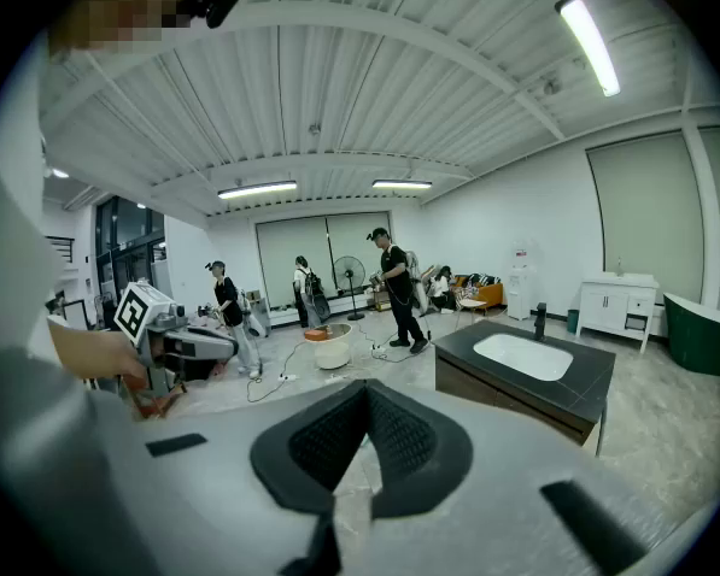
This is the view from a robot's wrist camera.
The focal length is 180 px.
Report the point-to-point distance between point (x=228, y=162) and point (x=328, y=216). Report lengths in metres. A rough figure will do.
approximately 2.8 m
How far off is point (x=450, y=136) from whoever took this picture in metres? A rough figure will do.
approximately 2.0 m
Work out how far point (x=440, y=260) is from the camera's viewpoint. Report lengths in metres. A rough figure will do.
approximately 4.8 m
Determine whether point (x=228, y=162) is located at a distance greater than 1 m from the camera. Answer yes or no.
yes
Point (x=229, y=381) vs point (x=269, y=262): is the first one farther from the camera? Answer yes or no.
no
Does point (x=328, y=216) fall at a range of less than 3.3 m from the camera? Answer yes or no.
no
